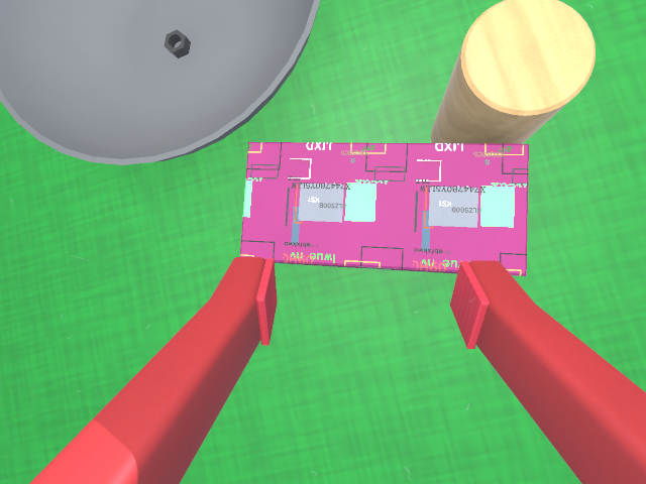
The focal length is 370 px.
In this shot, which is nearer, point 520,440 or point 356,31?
point 520,440

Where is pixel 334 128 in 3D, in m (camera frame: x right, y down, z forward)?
(0.007, -0.067, 0.218)

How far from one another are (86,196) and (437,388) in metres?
0.24

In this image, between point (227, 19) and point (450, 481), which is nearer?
point (450, 481)

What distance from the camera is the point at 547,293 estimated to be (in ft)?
0.64

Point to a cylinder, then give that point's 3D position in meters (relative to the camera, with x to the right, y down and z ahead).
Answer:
[515, 73], at (0.066, -0.058, 0.128)

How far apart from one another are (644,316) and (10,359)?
366 millimetres

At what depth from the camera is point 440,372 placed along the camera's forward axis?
19.9 centimetres

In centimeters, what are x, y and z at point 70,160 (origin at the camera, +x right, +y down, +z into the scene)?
(-16.5, -5.3, 24.3)

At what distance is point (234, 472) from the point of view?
0.21 metres

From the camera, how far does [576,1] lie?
20.4cm

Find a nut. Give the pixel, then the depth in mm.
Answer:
(176, 38), 231 mm

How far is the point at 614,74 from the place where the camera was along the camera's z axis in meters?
0.20

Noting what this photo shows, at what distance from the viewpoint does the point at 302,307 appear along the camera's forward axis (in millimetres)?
213

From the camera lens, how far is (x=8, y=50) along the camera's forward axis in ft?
0.69

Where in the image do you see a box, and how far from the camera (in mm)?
(387,205), 147 mm

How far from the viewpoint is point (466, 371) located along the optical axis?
0.20 meters

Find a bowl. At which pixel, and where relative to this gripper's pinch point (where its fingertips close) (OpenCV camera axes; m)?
[133, 83], offset (-0.131, -0.112, 0.135)

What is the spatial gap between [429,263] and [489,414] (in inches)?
4.18

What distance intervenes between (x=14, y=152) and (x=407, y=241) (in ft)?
0.88

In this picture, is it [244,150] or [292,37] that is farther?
[244,150]
